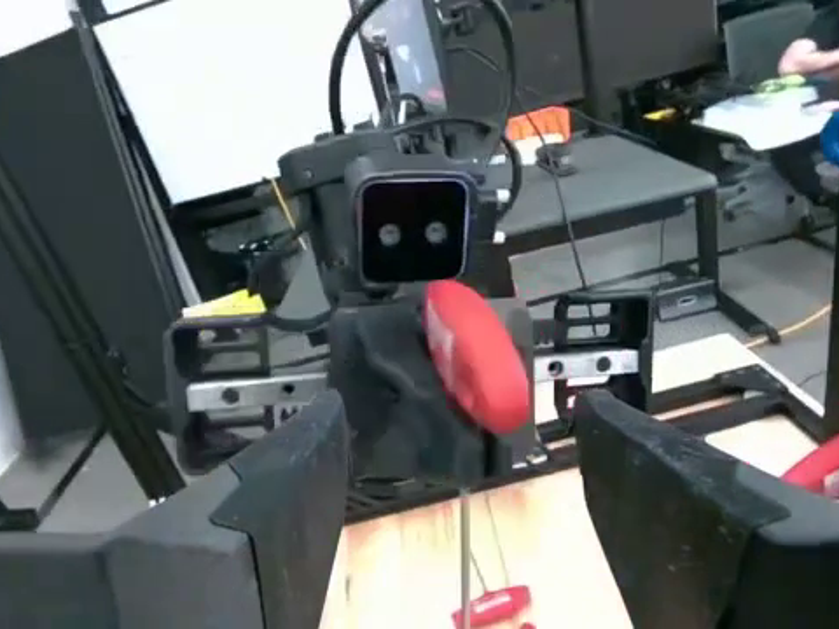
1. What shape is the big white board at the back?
It looks like a flat rectangle, seen at a tilt.
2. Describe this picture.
Dark gripper jaws frame a red-handled tool in front of another black robotic device, with a light wooden surface below and a cluttered workspace with desks behind.
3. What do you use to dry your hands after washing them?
A towel.
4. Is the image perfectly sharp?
No, it is somewhat soft and blurry, and the white areas look overexposed.
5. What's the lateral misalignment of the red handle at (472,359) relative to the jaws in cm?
0.3 centimetres right
